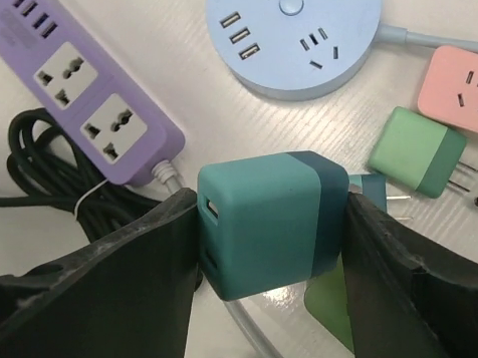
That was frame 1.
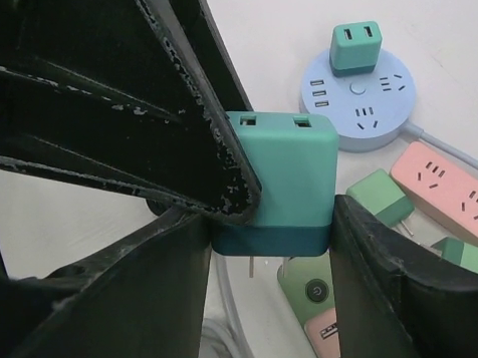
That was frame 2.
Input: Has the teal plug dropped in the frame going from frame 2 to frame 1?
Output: yes
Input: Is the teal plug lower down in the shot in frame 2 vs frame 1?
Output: no
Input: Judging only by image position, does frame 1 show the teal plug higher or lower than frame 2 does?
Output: lower
